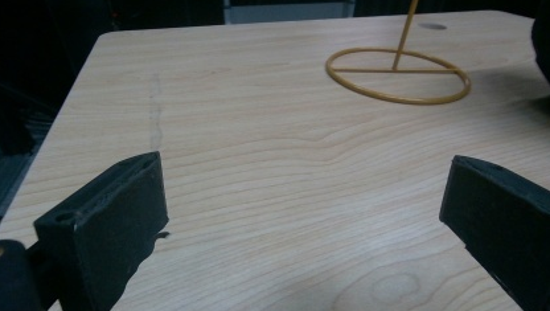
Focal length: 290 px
Question: What is the depth value of the surface at x=93, y=175, in centimeters? A rough figure will do. Write numbers in words.
Answer: Nineteen centimetres.

Question: Check the photo: how much farther is the surface at x=185, y=148 than the surface at x=197, y=219, in centimeters? A rough figure will do. Write numbers in words.
Answer: Five centimetres.

Question: Looking at this photo, what's the depth of the surface at x=136, y=16, in centimeters? A rough figure will do. Write numbers in words.
Answer: One hundred seventy-three centimetres.

Question: Which one is closer up, the surface at x=103, y=290 or the surface at x=454, y=260?
Answer: The surface at x=103, y=290.

Question: How distant is the surface at x=454, y=260 from the surface at x=136, y=16, in centimeters? A rough figure will do. Write numbers in words.
Answer: Two hundred five centimetres.

